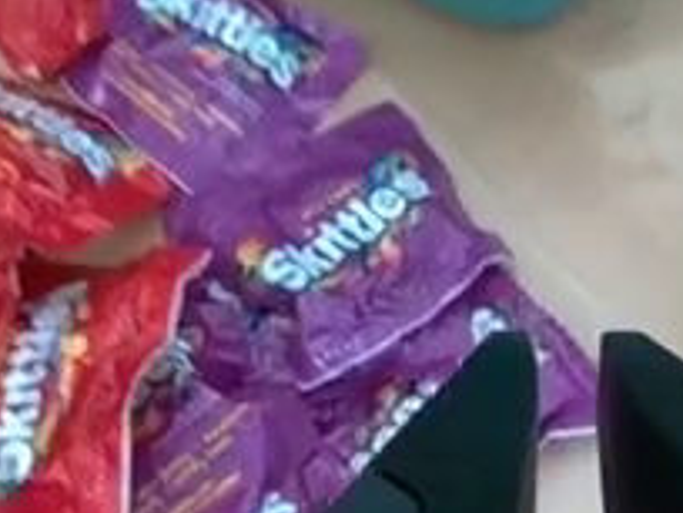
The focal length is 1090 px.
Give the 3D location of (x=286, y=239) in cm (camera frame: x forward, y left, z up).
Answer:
(30.6, 1.4, 0.5)

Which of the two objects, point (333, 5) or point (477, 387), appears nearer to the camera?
point (477, 387)

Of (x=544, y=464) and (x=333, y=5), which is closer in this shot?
(x=544, y=464)

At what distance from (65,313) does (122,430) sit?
0.139 feet

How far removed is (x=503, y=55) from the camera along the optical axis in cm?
34.5

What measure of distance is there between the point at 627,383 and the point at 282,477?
0.674ft

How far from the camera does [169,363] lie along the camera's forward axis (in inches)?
11.27

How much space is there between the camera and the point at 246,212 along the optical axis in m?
0.315

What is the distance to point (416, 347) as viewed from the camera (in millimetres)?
296

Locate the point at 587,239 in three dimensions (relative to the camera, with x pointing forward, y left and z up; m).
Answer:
(0.316, -0.073, 0.005)

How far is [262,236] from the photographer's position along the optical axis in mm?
308

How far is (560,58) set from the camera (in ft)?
1.123

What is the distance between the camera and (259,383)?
0.970 feet

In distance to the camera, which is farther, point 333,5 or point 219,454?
point 333,5

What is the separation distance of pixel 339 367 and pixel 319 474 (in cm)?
2.8

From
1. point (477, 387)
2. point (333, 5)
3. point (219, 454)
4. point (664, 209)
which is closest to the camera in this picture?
point (477, 387)

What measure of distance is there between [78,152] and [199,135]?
0.036m

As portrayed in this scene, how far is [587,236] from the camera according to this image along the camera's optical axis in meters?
0.317

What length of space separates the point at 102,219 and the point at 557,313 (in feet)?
0.426

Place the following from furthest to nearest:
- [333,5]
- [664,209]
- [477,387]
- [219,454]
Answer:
[333,5] → [664,209] → [219,454] → [477,387]

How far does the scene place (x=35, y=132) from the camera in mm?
320

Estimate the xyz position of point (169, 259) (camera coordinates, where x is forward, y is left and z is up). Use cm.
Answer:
(29.9, 4.5, 0.0)

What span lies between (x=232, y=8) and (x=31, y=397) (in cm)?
13.5
